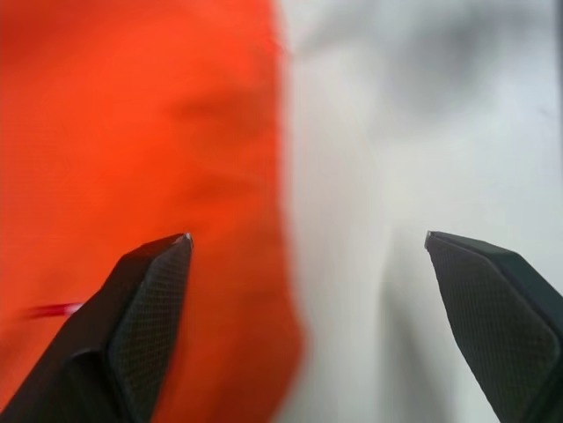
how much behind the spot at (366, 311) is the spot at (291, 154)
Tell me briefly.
3.7 centimetres behind.

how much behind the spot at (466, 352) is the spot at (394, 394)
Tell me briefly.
3.2 centimetres behind.

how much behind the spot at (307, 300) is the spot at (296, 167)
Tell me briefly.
3.5 centimetres behind.

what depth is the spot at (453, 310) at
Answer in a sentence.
It's about 8.8 centimetres away.

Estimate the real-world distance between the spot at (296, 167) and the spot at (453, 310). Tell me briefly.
Roughly 9.3 centimetres in a straight line.

